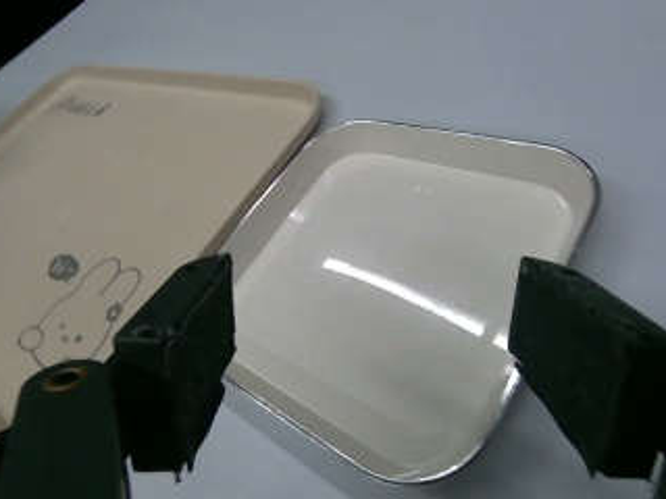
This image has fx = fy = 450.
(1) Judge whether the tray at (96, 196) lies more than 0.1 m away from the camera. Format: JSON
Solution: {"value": true}
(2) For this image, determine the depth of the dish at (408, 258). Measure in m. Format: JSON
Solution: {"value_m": 0.206}
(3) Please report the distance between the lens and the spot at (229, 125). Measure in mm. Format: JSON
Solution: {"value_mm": 323}
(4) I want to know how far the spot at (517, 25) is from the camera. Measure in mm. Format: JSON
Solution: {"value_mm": 274}
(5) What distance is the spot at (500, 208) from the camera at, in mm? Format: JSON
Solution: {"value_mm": 203}
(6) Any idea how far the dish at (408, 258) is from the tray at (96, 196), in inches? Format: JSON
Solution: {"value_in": 9.8}
